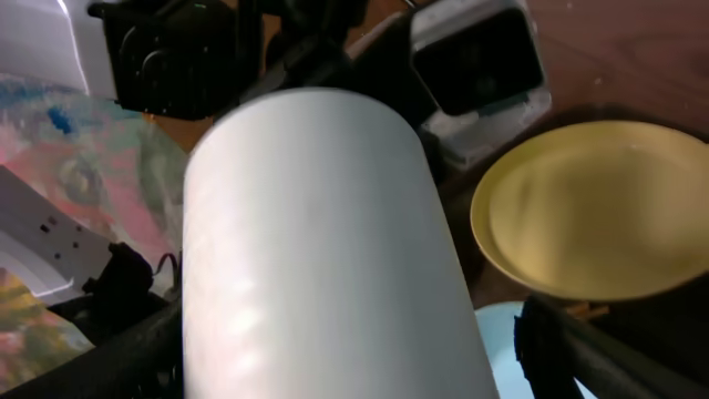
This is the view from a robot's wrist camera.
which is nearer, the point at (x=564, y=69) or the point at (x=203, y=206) The point at (x=203, y=206).
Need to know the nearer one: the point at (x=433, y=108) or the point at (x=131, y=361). The point at (x=131, y=361).
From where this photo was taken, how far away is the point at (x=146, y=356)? Approximately 72 mm.
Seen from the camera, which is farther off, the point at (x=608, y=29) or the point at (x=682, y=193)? The point at (x=608, y=29).
